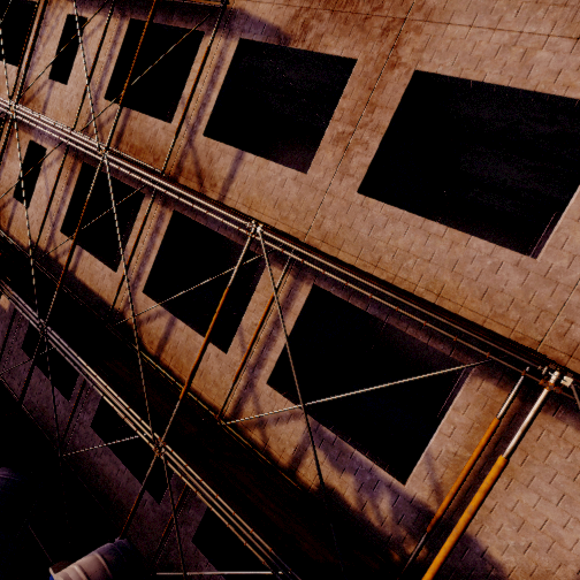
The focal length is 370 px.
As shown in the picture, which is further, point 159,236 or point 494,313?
point 159,236

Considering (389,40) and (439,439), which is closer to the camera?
(439,439)

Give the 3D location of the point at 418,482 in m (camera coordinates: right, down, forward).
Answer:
(2.01, 3.03, 6.02)

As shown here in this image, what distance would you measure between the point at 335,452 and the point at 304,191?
4.81 meters

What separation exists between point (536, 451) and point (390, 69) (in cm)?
637

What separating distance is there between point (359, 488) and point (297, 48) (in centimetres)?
828

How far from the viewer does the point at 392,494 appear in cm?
618

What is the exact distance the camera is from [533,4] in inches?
217

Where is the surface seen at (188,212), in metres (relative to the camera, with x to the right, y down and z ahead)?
(-2.37, -1.81, 8.33)

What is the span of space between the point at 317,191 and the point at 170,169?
154 inches

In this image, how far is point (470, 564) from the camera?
568cm

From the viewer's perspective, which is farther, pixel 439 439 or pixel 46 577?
pixel 46 577

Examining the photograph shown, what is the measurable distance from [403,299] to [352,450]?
10.9ft

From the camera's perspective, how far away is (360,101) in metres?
6.61

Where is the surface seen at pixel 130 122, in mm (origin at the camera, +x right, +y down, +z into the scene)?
(-4191, -4400, 9318)

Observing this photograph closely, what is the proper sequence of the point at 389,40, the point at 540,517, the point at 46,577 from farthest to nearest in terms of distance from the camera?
the point at 46,577, the point at 389,40, the point at 540,517

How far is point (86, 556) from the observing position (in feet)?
19.6

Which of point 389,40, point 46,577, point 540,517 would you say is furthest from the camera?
point 46,577

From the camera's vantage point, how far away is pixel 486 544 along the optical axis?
560 cm

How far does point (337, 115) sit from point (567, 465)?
6.46 meters

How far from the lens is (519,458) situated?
17.9 ft

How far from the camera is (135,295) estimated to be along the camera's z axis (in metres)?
9.02

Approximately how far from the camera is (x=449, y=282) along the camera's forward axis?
19.4 feet
